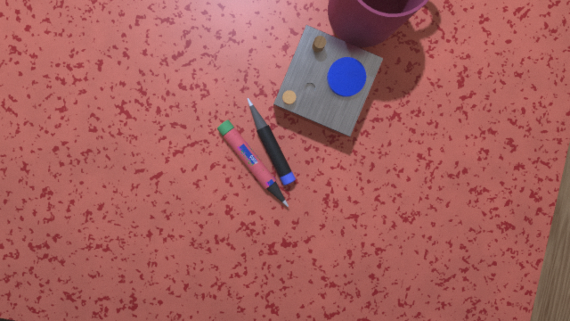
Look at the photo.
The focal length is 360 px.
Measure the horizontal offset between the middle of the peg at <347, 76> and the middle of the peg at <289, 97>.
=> 3 inches.
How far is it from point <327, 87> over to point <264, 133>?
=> 4 inches.
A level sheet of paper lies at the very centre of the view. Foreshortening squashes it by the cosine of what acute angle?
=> 3°.
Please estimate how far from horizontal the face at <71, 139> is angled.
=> 0°.
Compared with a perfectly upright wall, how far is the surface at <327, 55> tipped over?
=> 89°.
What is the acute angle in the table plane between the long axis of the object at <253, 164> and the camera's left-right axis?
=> 52°.
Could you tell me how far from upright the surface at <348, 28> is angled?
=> 0°.
